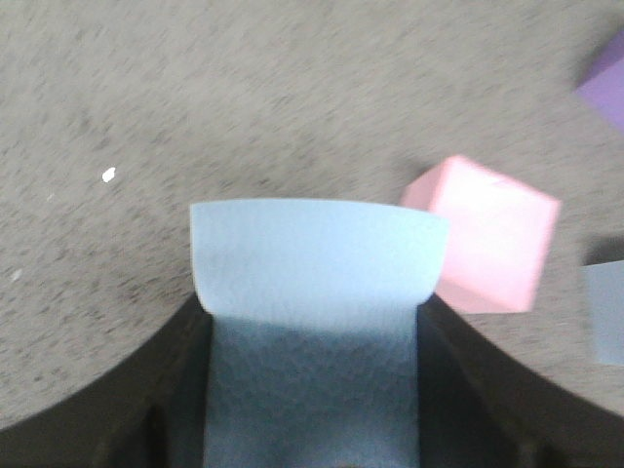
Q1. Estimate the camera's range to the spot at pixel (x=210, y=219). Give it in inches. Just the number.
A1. 4.0

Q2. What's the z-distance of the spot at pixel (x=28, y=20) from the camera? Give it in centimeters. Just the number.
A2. 23.1

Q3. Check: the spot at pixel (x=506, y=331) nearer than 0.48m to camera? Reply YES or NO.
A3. YES.

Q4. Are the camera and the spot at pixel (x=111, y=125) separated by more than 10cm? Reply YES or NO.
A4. YES.

